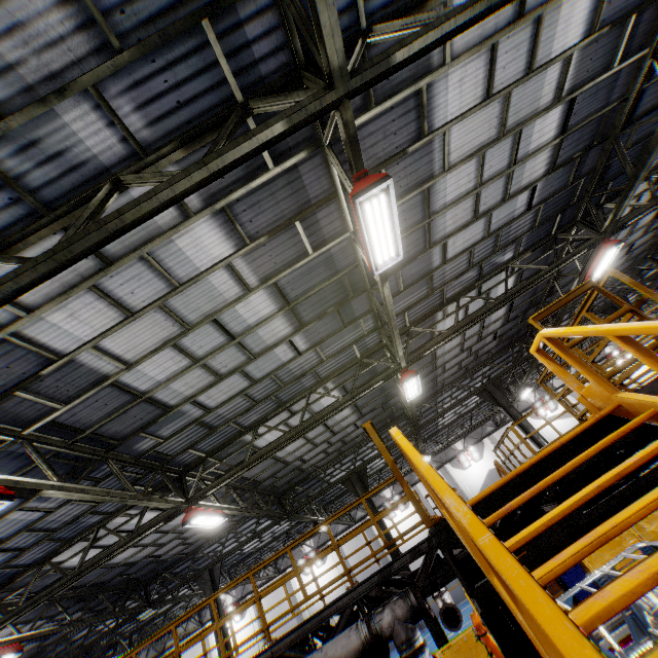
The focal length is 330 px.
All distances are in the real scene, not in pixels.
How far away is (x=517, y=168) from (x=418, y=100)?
3812 mm

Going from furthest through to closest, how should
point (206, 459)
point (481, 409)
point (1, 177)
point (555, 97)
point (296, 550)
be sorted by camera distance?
point (296, 550) → point (481, 409) → point (206, 459) → point (555, 97) → point (1, 177)

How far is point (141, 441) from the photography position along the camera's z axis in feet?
27.5

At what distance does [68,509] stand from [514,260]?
15.0m

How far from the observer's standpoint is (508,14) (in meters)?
5.21

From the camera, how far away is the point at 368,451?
18.8 metres

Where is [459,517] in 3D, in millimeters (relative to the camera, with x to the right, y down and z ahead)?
(740, 1074, 1872)

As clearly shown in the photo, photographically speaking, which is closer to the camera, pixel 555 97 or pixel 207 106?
pixel 207 106

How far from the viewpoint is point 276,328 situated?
7789 millimetres

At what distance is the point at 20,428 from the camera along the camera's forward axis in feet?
20.8

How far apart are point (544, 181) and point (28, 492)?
43.9 feet

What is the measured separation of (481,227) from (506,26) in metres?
4.33

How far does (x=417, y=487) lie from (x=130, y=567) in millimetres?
21865

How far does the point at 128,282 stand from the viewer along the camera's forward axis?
5332 millimetres

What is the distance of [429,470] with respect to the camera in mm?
2514

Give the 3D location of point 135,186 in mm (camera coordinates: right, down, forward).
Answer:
(-2490, -1829, 4227)

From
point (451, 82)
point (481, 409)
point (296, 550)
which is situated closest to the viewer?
point (451, 82)

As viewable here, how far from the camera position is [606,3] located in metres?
5.89

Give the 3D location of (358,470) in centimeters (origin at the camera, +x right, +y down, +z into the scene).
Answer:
(142, 685, 1594)

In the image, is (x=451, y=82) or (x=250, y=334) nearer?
(x=451, y=82)

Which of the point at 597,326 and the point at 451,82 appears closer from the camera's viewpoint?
the point at 597,326

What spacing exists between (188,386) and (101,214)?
15.2ft

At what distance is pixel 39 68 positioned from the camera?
11.0 feet
